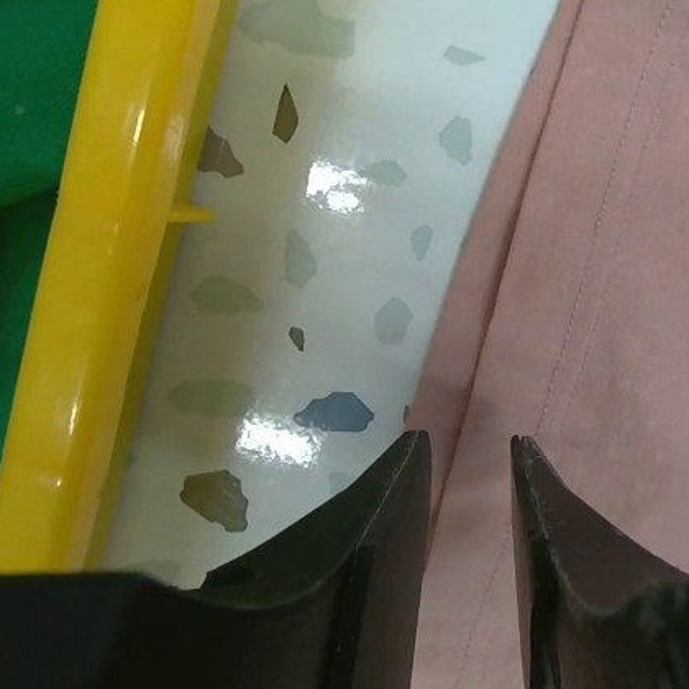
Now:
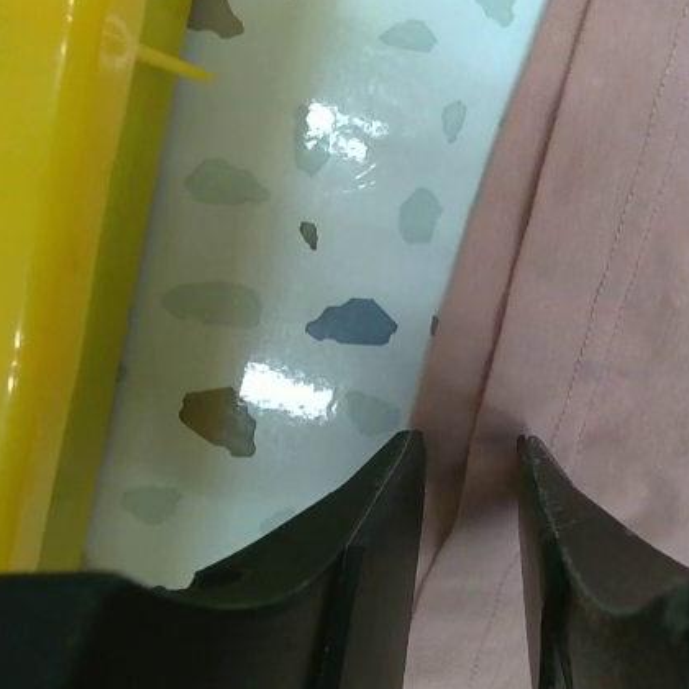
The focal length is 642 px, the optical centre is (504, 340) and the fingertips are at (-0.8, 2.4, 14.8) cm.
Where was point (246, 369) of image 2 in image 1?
[240, 454]
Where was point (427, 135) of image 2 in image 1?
[399, 253]
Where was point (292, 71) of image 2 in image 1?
[283, 203]
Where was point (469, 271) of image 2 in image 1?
[438, 365]
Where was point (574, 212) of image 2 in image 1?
[531, 308]
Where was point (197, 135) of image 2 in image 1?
[202, 258]
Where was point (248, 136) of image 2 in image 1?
[245, 257]
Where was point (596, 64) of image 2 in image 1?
[547, 184]
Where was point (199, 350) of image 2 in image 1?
[199, 438]
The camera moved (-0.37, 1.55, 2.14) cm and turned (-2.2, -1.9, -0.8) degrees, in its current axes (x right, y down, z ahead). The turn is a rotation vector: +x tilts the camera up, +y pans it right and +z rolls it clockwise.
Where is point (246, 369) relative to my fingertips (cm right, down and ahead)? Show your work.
Same point in image 1: (240, 454)
Lens distortion: small
Without the rotation = (240, 454) rotated by (2.2, 1.9, 0.8) degrees = (265, 424)
Shift in y = 424 - 369 = 55 px
Pixels from centre = 424 - 340 = 84 px
Depth = (focal length * move down - pixels from centre * move ahead) / shift = (642 * 1.55 - 84 * 2.14) / 55 = (995.1 - 179.76) / 55 = 815.34 / 55 = 14.8 cm
Right of the camera = (x - centre x) * depth / focal length = (246 - 504) * 14.8 / 642 = -5.9 cm
Down from the camera = (y - centre y) * depth / focal length = (369 - 340) * 14.8 / 642 = 0.7 cm
Offset = (right, down, depth) - fingertips = (-5.9, 0.7, 14.8) - (-0.8, 2.4, 14.8) = (-5.1, -1.7, 0.0) cm
Would the fingertips close on that exact spot? no
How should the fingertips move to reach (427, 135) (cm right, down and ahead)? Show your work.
Same point in image 1: (399, 253)
Lens distortion: small
Without the rotation = (399, 253) rotated by (2.2, 1.9, 0.8) degrees = (422, 227)
Shift in y = 227 - 135 = 92 px
Pixels from centre = 227 - 340 = -113 px
Depth = (focal length * move down - pixels from centre * move ahead) / shift = (642 * 1.55 - (-113) * 2.14) / 92 = (995.1 - (-241.82)) / 92 = 1236.92 / 92 = 13.4 cm
Right of the camera = (x - centre x) * depth / focal length = (427 - 504) * 13.4 / 642 = -1.6 cm
Down from the camera = (y - centre y) * depth / focal length = (135 - 340) * 13.4 / 642 = -4.3 cm
Offset = (right, down, depth) - fingertips = (-1.6, -4.3, 13.4) - (-0.8, 2.4, 14.8) = (-0.8, -6.7, -1.4) cm
Would the fingertips close on that exact spot? no
